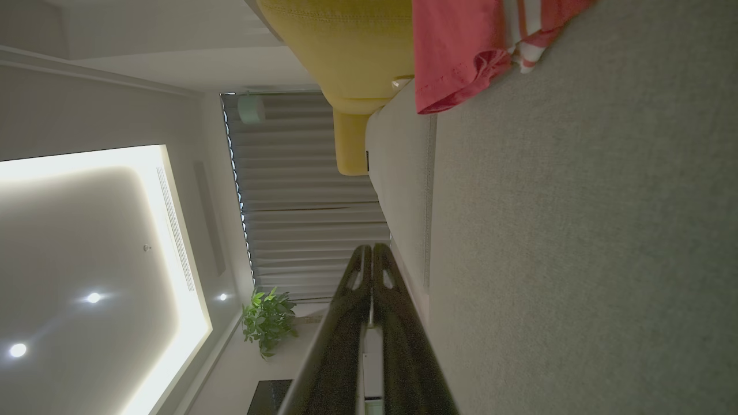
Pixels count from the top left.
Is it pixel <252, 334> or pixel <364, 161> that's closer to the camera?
Pixel <364, 161>, I think.
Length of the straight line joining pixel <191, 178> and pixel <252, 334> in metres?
1.99 m or so.
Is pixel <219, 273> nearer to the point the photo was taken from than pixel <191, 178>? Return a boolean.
False
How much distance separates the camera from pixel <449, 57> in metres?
Looks like 0.21 m.
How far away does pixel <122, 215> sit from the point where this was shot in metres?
It's roughly 2.20 m from the lens.
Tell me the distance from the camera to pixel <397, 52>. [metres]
Estimated at 0.59 m.
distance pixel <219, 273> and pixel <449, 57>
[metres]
Roughly 4.23 m in a straight line.
